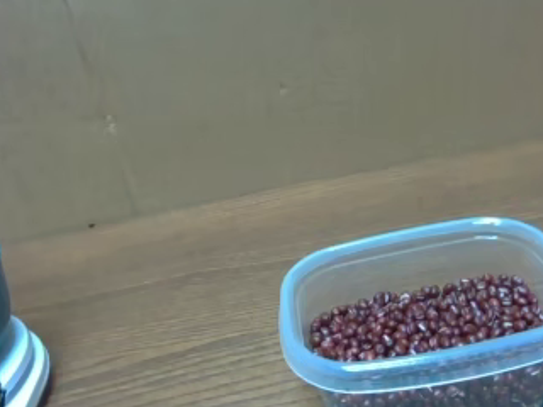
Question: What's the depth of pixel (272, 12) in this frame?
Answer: That's 55.3 cm.

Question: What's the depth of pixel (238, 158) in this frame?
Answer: That's 62.0 cm.

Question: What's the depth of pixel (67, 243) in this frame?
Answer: That's 62.5 cm.

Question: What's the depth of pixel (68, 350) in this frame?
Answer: That's 44.1 cm.

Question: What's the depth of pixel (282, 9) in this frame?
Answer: That's 55.2 cm.

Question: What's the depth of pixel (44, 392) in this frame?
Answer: That's 39.9 cm.

